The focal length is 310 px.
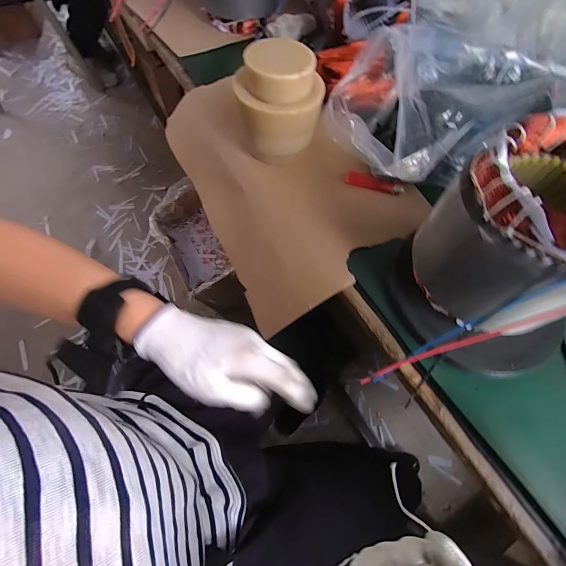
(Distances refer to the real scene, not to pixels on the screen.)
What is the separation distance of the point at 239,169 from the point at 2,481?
456mm

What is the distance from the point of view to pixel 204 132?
560 mm

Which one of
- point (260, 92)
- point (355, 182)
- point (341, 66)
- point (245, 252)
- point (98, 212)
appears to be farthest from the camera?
point (98, 212)

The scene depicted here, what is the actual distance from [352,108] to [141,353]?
0.465 metres

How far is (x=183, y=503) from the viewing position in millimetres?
251

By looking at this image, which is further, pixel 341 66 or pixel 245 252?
pixel 341 66

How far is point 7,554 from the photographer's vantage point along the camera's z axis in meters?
0.145

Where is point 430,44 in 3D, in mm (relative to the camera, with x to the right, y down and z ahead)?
(208, -336, 439)

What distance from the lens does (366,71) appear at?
49.5 centimetres

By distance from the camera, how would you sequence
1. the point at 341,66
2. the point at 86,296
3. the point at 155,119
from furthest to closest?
the point at 155,119
the point at 341,66
the point at 86,296

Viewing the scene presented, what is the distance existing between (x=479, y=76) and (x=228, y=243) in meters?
0.435

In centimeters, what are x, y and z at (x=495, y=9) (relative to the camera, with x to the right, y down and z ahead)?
(38.6, -49.7, 56.7)

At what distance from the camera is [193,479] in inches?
10.82

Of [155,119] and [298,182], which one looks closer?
[298,182]

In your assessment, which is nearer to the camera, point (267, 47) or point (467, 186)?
point (467, 186)

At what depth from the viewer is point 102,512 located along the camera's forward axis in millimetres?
174

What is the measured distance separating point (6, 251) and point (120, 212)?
1317 mm

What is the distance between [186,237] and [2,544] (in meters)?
1.074

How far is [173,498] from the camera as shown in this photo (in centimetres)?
24.1

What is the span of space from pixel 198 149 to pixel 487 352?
550 mm

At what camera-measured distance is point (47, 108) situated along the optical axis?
1780 millimetres

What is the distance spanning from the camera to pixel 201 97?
1.796ft

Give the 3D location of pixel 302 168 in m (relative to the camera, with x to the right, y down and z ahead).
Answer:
(0.028, -0.169, 0.461)
